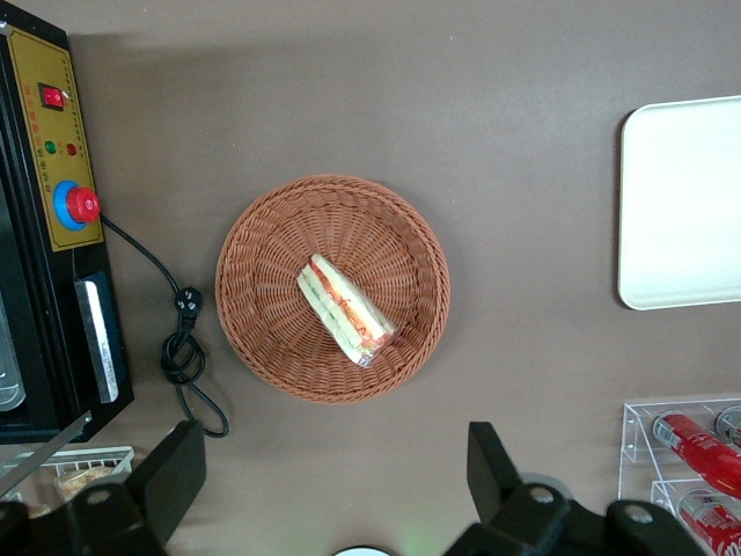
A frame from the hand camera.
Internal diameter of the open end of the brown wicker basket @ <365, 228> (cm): 27.5 cm
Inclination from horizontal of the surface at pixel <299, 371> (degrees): 53°
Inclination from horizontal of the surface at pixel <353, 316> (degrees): 46°
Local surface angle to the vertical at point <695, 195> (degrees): 90°
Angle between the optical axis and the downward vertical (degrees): 12°
